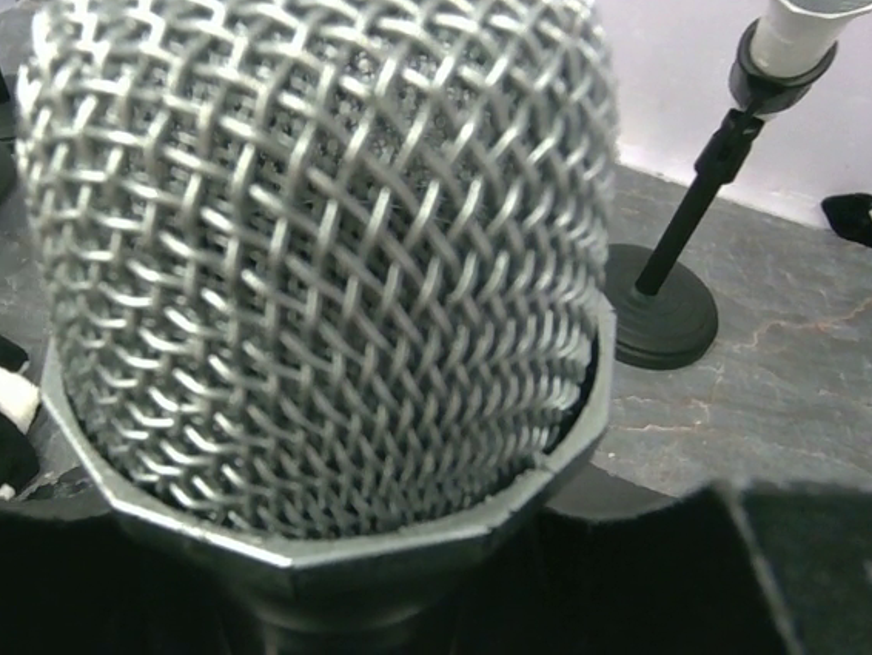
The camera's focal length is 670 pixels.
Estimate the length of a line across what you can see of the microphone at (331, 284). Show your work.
Real span ≈ 5.0 cm
Opposite edges: (46, 284), (601, 284)
Apparent span = 601 − 46 = 555 px
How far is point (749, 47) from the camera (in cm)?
34.0
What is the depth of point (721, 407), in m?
0.437
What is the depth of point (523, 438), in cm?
6.3
